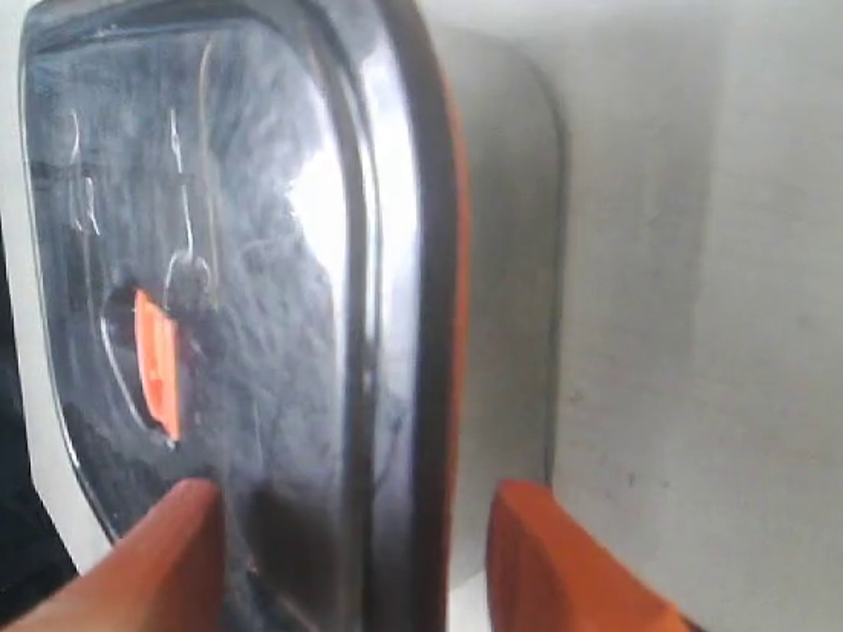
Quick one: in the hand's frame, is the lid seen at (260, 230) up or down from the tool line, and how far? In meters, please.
up: 0.047
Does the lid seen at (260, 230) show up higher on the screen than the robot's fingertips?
yes
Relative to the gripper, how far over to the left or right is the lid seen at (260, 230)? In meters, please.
left: 0.015
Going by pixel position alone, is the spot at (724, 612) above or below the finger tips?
below
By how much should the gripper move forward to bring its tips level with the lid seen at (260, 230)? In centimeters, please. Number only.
1.1
